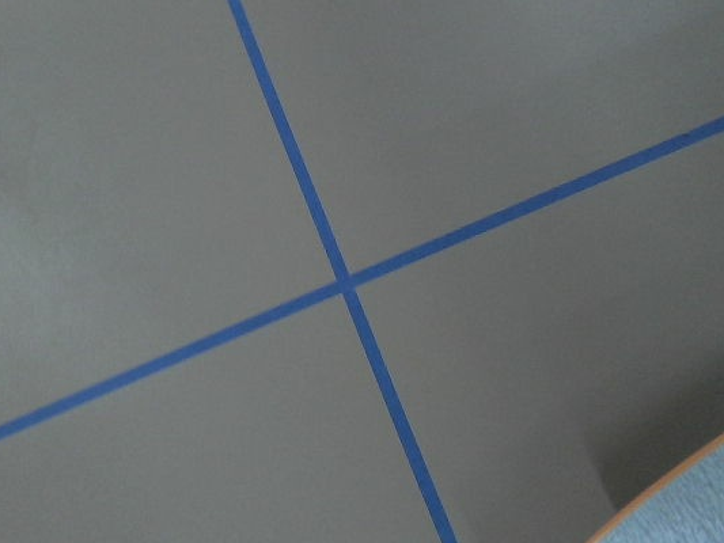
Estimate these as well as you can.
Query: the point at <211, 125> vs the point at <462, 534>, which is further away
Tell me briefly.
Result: The point at <211, 125> is further.
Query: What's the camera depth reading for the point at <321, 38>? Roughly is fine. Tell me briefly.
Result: That's 51 centimeters.
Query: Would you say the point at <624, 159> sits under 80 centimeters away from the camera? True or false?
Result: true
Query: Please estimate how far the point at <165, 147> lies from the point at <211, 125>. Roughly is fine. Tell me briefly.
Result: Roughly 4 centimeters.
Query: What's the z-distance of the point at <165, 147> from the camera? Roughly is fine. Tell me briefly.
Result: 51 centimeters or so.
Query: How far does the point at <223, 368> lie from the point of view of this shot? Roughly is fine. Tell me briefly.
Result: Estimated at 46 centimeters.
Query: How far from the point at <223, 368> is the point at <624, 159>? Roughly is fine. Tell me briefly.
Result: approx 33 centimeters
